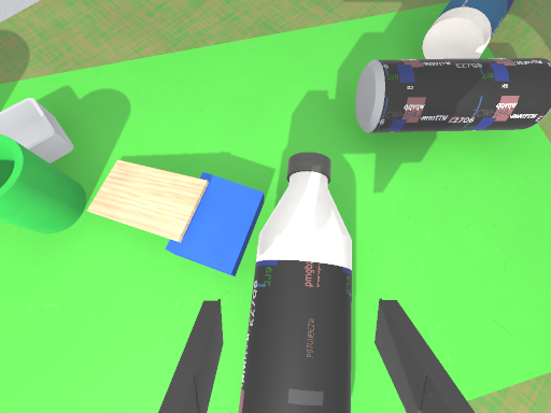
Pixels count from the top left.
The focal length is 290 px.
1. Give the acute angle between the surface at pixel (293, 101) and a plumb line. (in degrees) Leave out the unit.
90
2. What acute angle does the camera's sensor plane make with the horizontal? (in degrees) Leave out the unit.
19
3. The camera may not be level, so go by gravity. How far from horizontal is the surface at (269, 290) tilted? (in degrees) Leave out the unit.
41
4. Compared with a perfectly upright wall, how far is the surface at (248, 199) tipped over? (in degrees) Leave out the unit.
90
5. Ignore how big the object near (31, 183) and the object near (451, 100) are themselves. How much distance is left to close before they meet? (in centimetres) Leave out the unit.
22.1
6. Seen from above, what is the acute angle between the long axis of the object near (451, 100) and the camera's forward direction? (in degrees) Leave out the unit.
84
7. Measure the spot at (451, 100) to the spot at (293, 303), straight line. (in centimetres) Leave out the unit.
17.8
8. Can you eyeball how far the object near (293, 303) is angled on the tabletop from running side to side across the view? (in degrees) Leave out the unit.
85
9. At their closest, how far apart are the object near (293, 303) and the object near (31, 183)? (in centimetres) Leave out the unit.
13.5
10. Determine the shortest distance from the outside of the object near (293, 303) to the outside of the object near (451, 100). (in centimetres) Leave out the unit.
4.9
